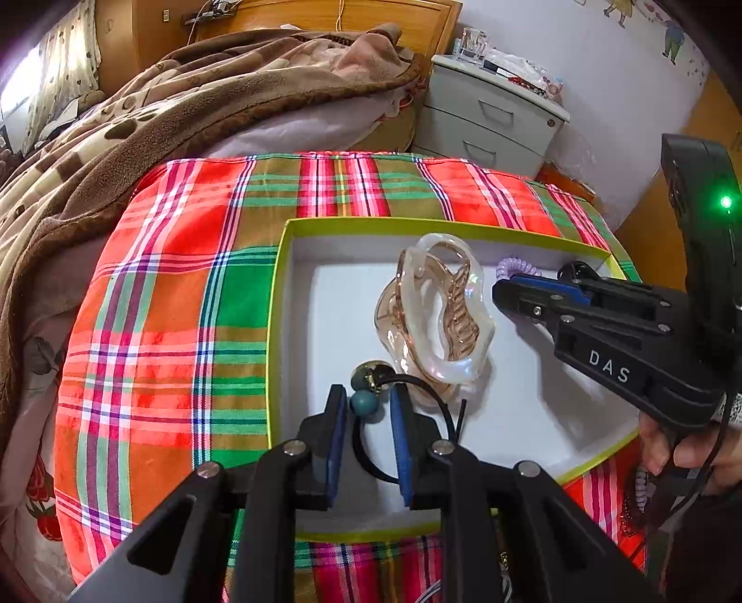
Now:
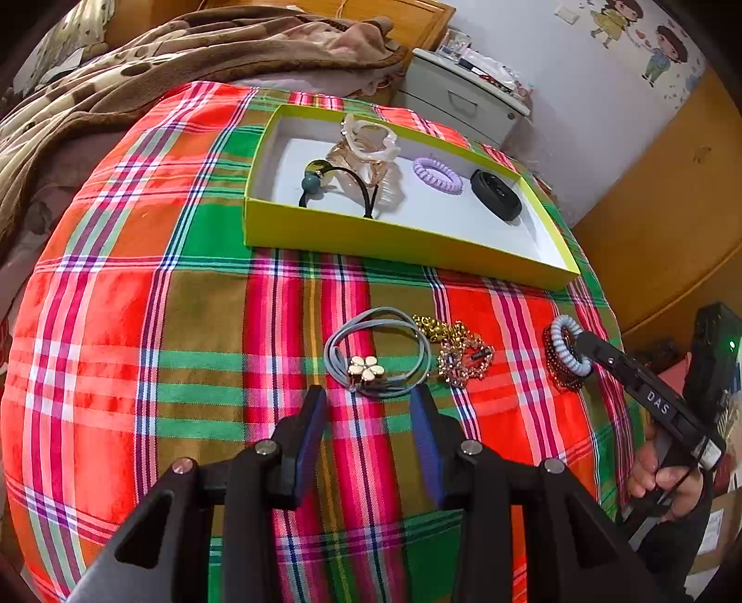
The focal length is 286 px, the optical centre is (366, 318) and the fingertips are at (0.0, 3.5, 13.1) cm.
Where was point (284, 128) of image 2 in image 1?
[302, 250]
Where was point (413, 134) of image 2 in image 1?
[489, 227]
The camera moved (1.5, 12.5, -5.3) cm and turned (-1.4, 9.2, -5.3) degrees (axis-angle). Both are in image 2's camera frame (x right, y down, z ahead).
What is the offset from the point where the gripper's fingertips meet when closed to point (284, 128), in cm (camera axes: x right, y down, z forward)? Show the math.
Same point in image 1: (302, 250)
Lens distortion: too large to triangulate
Estimated depth ≈ 20.7 cm
Right of the camera ≈ -7.5 cm
Down from the camera ≈ -17.1 cm
Offset = (right, down, depth) − fingertips = (-7.5, -17.1, 20.7) − (0.0, 3.5, 13.1) = (-7.5, -20.6, 7.6) cm
Between the fingers? no
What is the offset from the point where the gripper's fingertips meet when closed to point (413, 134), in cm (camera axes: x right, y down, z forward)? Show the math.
Same point in image 1: (489, 227)
Lens distortion: too large to triangulate
Estimated depth ≈ 23.4 cm
Right of the camera ≈ 4.5 cm
Down from the camera ≈ -18.0 cm
Offset = (right, down, depth) − fingertips = (4.5, -18.0, 23.4) − (0.0, 3.5, 13.1) = (4.5, -21.5, 10.3) cm
Between the fingers? no
